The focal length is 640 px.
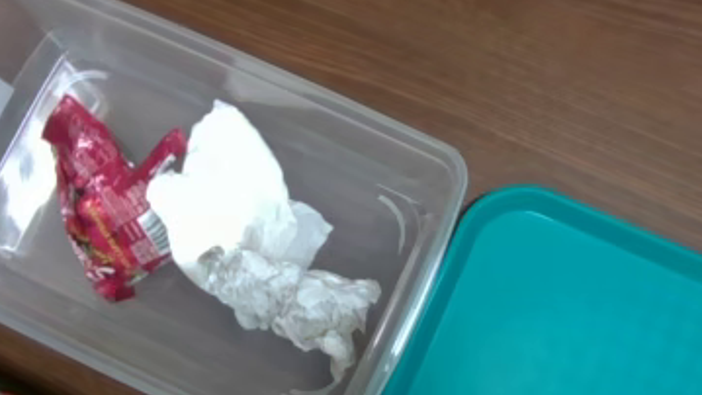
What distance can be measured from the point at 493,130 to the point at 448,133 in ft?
0.105

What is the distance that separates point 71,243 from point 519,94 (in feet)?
1.097

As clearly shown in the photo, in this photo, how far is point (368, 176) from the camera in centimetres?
44.2

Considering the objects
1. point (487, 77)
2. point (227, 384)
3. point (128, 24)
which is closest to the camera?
point (128, 24)

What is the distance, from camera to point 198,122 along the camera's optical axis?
46.0 centimetres

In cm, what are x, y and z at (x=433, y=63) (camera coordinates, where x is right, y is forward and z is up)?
(6.0, 47.0, 9.6)

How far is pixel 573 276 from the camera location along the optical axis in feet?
1.395

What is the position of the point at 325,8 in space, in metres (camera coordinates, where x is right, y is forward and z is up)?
(-0.018, 0.484, 0.138)

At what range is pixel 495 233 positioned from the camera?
0.434 meters

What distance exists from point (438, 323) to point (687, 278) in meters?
0.172

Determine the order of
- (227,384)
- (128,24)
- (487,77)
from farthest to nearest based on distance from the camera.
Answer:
(487,77)
(227,384)
(128,24)

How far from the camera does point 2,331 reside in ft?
1.442

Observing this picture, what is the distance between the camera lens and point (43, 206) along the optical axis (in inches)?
17.87

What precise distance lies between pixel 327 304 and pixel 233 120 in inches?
5.25

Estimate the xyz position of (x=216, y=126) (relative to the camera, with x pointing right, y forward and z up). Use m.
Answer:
(-0.087, 0.419, 0.045)

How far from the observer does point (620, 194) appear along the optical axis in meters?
0.440

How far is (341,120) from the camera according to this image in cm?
38.3

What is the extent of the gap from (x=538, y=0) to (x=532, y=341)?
0.248 meters

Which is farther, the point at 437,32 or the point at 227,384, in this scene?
the point at 437,32

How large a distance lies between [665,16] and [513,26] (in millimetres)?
112

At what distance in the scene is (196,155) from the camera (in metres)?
0.414

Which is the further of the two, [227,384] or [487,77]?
[487,77]

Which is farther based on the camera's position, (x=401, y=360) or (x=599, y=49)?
(x=599, y=49)
